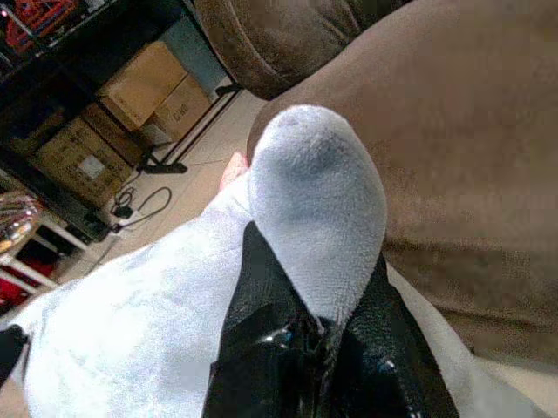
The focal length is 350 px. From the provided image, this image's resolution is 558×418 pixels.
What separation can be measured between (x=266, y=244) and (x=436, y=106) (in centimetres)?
32.7

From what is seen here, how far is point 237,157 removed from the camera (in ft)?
2.117

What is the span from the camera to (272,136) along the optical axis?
0.062m

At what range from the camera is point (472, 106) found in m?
0.314

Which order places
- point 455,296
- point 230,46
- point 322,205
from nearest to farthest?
1. point 322,205
2. point 455,296
3. point 230,46

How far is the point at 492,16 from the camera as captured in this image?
382mm

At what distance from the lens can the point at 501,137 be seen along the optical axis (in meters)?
0.285

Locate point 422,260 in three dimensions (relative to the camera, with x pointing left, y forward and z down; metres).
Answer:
(-0.127, 0.311, 0.049)

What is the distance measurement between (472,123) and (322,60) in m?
0.371

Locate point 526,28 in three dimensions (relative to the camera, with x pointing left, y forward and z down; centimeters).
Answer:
(-23.7, 33.6, -16.9)

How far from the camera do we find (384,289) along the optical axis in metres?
0.064

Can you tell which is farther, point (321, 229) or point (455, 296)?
point (455, 296)

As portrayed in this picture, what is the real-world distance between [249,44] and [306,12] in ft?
0.363

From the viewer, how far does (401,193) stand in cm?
32.4

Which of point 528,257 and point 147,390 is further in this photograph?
point 528,257

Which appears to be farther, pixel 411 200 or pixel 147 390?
pixel 411 200

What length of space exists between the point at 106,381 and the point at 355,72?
17.64 inches

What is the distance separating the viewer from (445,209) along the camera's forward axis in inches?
11.70

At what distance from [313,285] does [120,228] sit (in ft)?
5.072

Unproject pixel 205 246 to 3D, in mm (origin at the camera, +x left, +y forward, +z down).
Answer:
(23, 110, 13)

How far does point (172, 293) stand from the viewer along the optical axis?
0.352ft

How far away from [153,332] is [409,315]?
78 mm

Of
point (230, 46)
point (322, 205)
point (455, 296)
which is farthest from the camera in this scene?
point (230, 46)
